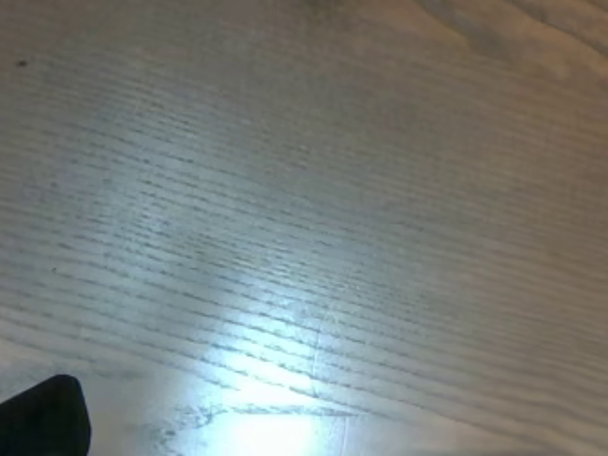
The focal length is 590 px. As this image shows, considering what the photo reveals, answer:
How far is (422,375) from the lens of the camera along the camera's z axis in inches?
11.35

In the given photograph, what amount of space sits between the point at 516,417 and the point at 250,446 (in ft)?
0.447

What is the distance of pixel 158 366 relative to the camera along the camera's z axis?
0.288m

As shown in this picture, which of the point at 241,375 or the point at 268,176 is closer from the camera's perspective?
the point at 268,176

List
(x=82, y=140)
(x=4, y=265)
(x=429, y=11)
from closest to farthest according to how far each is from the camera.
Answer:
(x=429, y=11) < (x=82, y=140) < (x=4, y=265)

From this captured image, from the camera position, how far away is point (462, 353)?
284 millimetres

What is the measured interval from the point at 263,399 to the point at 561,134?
188 mm

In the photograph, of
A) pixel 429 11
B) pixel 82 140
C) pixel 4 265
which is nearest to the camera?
pixel 429 11

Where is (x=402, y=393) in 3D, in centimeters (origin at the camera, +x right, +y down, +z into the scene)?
(5.0, 8.2, 29.2)

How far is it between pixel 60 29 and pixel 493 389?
0.254 metres

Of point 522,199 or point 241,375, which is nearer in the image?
point 522,199

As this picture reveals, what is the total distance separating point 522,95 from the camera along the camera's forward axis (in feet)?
0.788

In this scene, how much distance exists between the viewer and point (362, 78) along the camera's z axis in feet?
0.788

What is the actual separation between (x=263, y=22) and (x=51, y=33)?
0.082 meters

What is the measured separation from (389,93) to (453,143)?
0.117ft

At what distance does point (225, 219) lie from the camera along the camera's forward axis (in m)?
0.263

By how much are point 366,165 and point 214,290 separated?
9.0 centimetres

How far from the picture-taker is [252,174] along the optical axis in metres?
0.255

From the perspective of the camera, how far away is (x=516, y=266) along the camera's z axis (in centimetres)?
26.8

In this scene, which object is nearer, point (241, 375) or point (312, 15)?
point (312, 15)

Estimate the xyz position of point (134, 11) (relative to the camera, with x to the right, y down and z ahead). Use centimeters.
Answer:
(-6.5, -8.5, 23.4)

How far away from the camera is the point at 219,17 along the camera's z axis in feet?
0.767

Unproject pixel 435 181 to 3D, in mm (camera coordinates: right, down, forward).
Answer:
(58, -20, 255)
